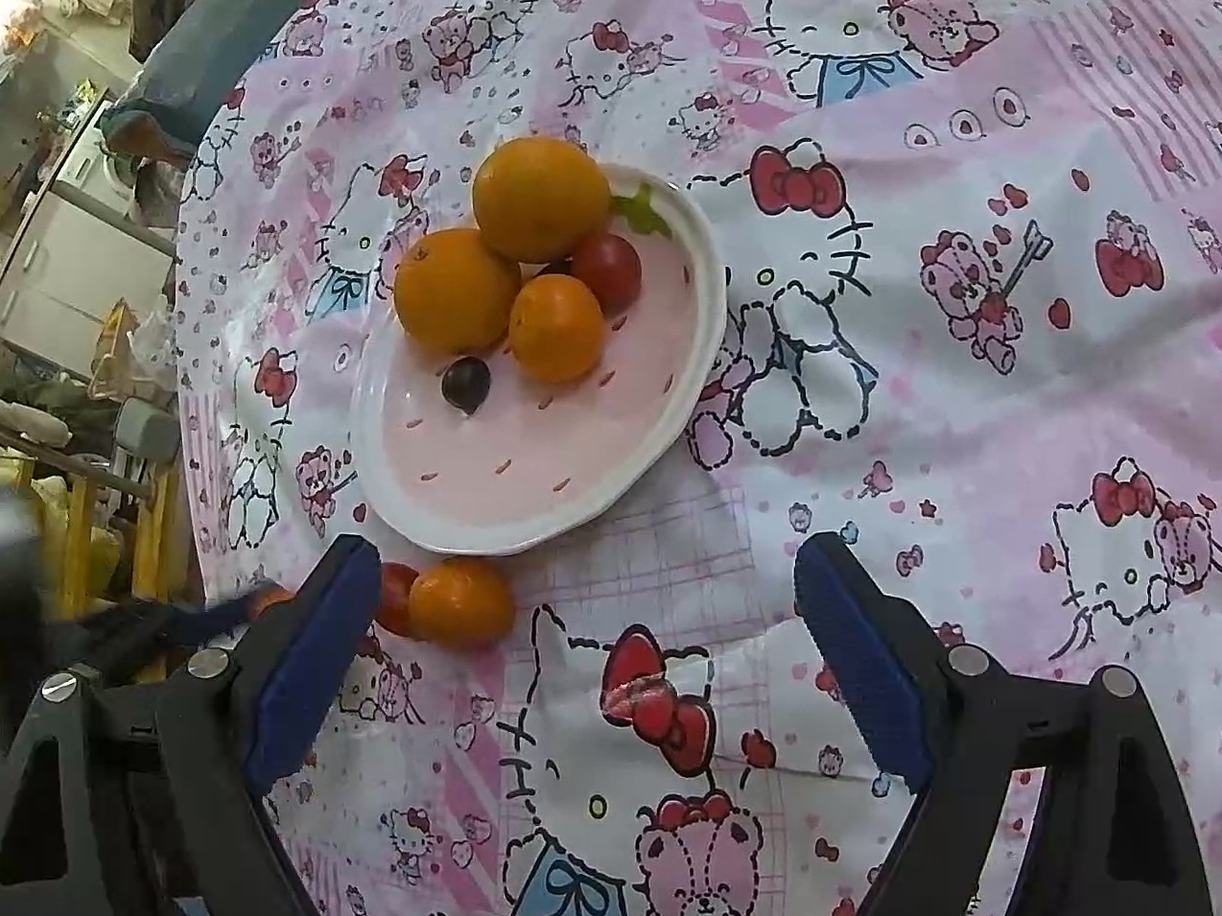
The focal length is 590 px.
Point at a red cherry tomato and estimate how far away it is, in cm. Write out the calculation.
Position in the image: (608, 266)
Opposite edges: (584, 238), (634, 299)
Size in pixels = √((634 - 584)² + (299 - 238)²) = 79 px
Real size ≈ 3.5 cm
Depth = focal length × real size / size in pixels = 590 × 3.5 / 79 = 26.1 cm
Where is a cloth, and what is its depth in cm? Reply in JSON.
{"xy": [1050, 340], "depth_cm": 15.6}
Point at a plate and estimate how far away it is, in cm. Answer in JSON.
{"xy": [502, 479], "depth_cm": 25.6}
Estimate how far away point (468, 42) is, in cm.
39.1
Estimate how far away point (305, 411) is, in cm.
33.0
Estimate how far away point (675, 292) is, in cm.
24.3
